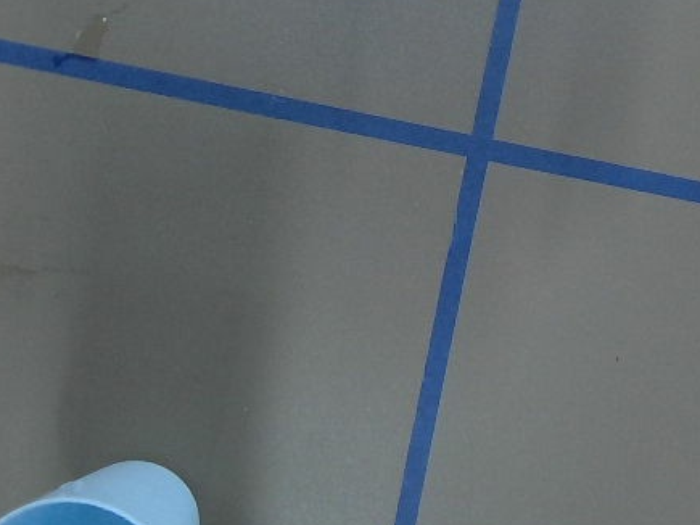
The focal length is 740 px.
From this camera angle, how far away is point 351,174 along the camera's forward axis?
344mm

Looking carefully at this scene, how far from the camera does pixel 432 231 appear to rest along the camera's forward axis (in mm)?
344

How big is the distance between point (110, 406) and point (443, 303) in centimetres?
16.0

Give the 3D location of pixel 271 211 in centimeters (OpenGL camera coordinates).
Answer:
(-3.6, 2.3, -34.4)

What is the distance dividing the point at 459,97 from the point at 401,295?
9.5cm

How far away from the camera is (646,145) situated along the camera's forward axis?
343mm

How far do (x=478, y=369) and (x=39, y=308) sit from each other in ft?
0.666

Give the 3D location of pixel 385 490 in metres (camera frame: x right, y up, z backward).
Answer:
(0.017, -0.107, -0.347)

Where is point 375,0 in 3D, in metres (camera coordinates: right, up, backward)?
(0.012, 0.119, -0.342)

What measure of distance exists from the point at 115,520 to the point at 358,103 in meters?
0.218

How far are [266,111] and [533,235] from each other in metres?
0.136

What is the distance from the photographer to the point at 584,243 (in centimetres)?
34.4

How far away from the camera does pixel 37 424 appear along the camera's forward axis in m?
0.346

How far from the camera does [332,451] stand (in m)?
0.346

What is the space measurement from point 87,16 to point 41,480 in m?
0.211

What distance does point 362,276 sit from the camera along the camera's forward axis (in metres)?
0.345

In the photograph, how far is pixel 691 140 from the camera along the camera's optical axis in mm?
343

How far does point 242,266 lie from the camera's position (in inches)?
13.57
